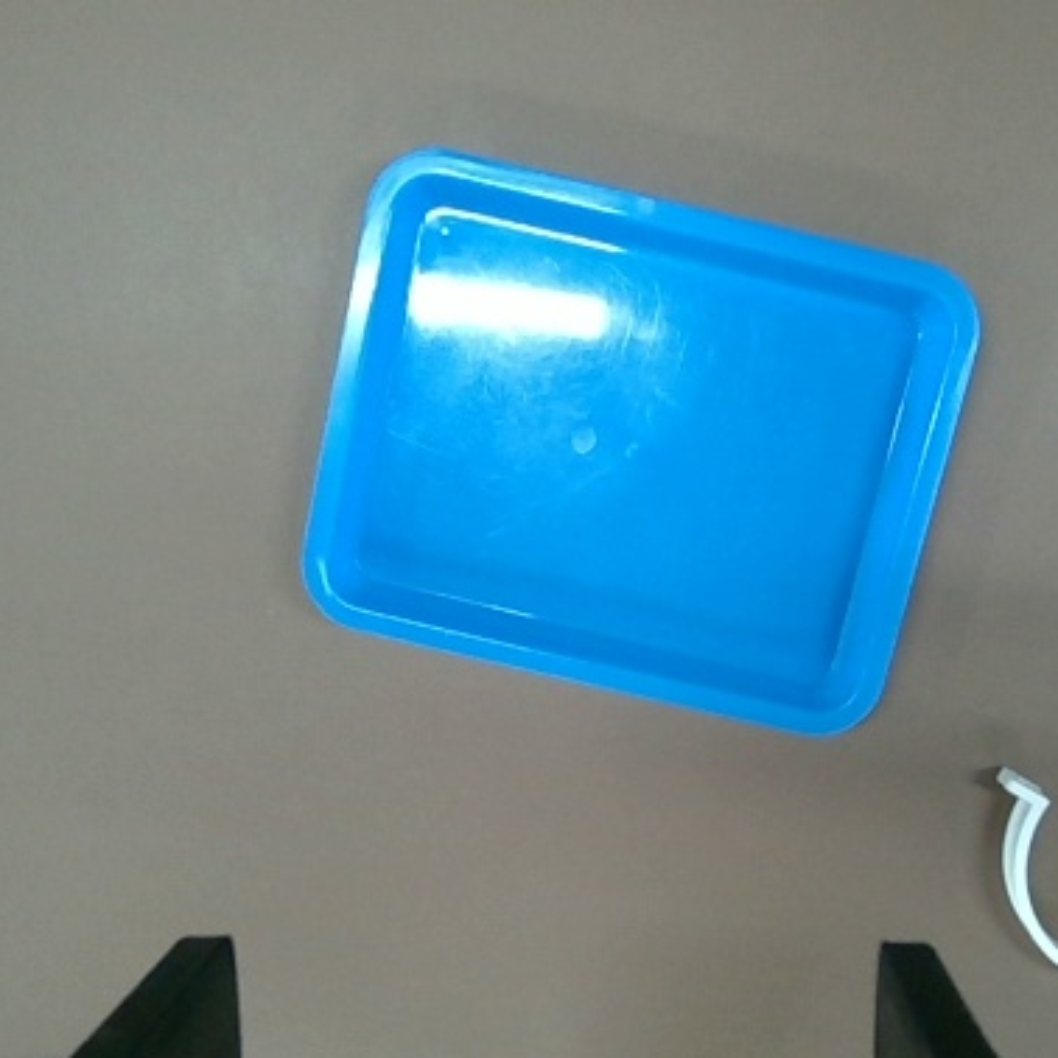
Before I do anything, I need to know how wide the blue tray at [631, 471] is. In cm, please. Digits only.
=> 33.2
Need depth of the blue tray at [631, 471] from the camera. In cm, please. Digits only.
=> 61.8
